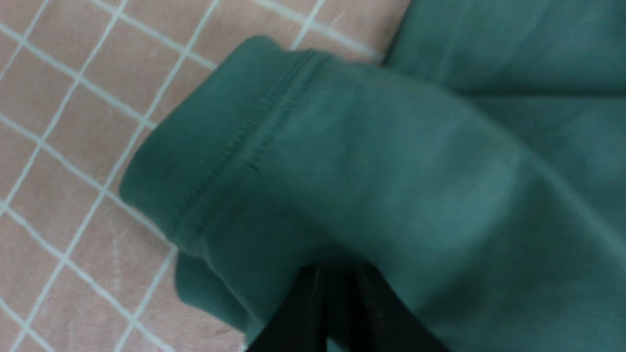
From where this photo was taken, how far away is the point at 566,71?
Answer:
The camera is 6.3 inches from the point at 566,71.
Between the point at 346,128 and the point at 202,289, which is further from where the shot was taken?
Answer:
Probably the point at 202,289.
Now determine: the point at 102,165 or the point at 175,119, which is farther from the camera?
Answer:
That would be the point at 102,165.
Checking: how far is the ribbed cuff at 195,146 from my camera right now?
Answer:
I'd estimate 5.1 inches.
Next: the point at 266,22 or the point at 496,173, which is closer to the camera?
Answer:
The nearer one is the point at 496,173.
Estimate the real-world distance between the ribbed cuff at 195,146 and the point at 266,22.
Answer:
It's about 4.1 inches.
